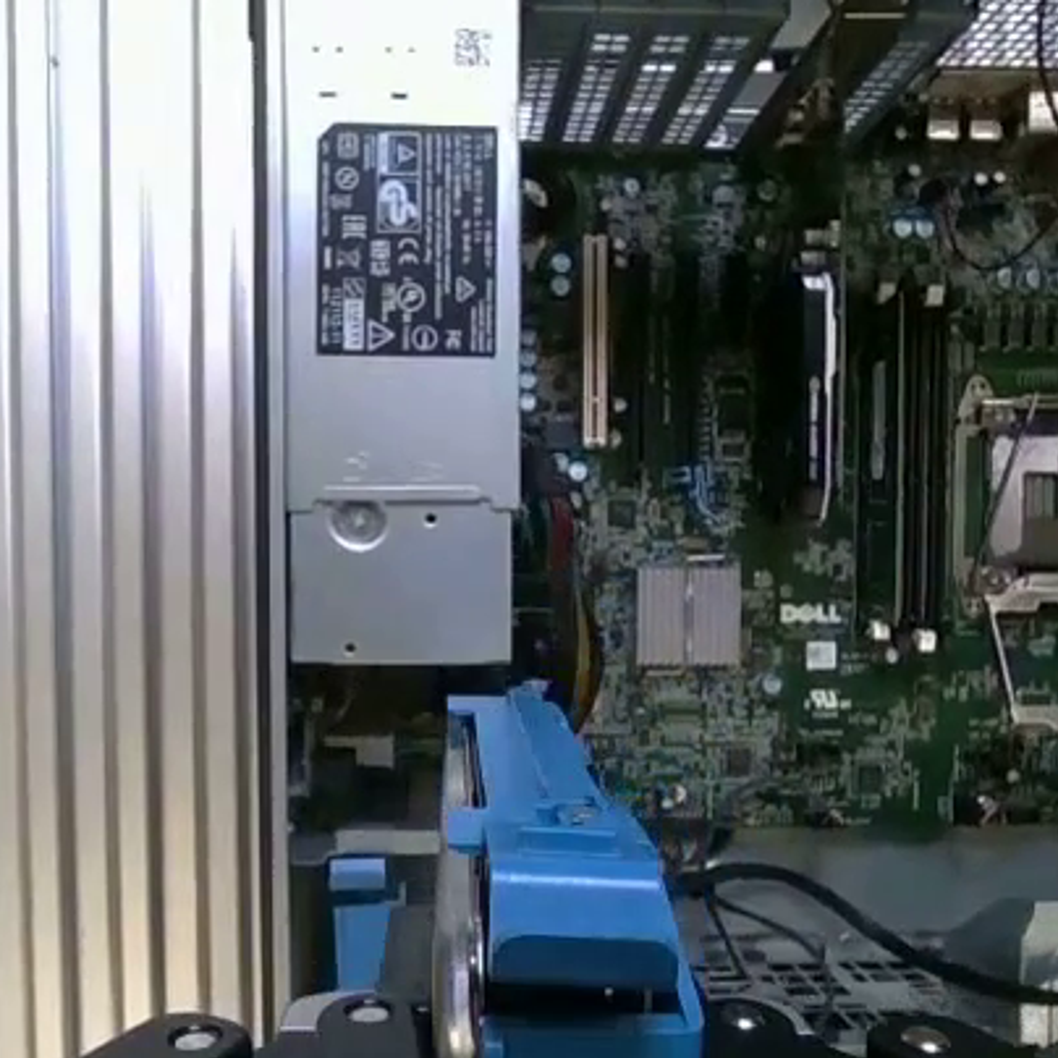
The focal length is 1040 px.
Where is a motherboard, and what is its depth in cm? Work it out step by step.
Pixel: (881, 425)
Edge pixels: (878, 822), (896, 136)
Apparent size = √((896 - 878)² + (822 - 136)²) = 686 px
Real size ≈ 28.9 cm
Depth = focal length × real size / apparent size = 1040 × 28.9 / 686 = 43.8 cm
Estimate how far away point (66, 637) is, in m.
0.451
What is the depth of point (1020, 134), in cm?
41.4
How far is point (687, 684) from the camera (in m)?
0.438
